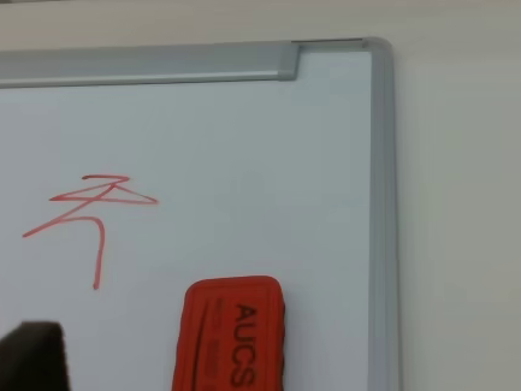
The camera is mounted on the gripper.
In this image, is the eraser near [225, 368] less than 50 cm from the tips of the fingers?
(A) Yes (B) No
(A)
